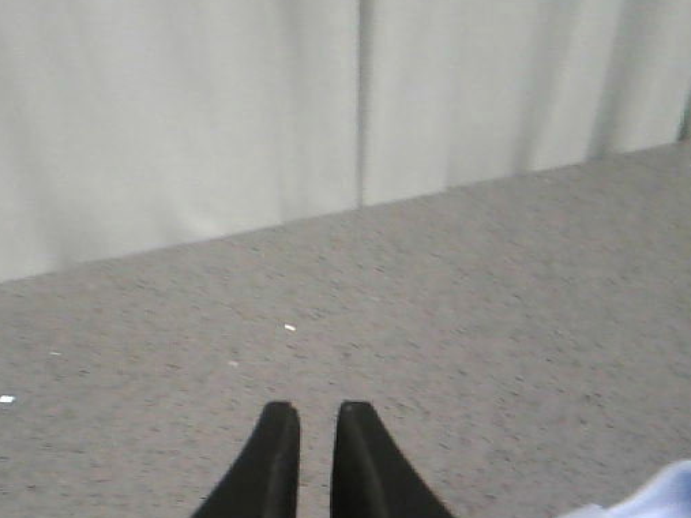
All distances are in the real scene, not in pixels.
Estimate the distance that separates the spot at pixel <491, 352> and the spot at pixel <434, 122>.

roughly 22 cm

What depth would a depth sensor at the camera report for the spot at pixel <359, 56>?

It's roughly 51 cm from the lens.

What's the camera's distance to the spot at pixel <106, 267>?

Depth: 50 cm.

Which one is more in the foreground, the spot at pixel <623, 371> or the spot at pixel <434, 122>?

The spot at pixel <623, 371>, by the look of it.

